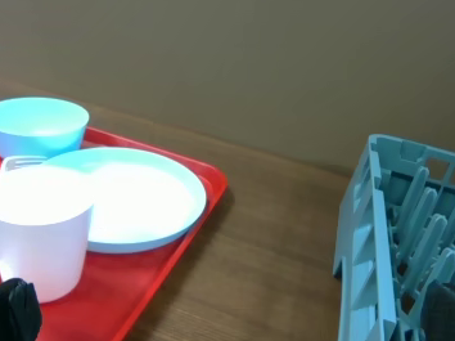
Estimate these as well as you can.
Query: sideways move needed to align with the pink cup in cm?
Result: left 13
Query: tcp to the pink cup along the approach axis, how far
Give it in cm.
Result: 15
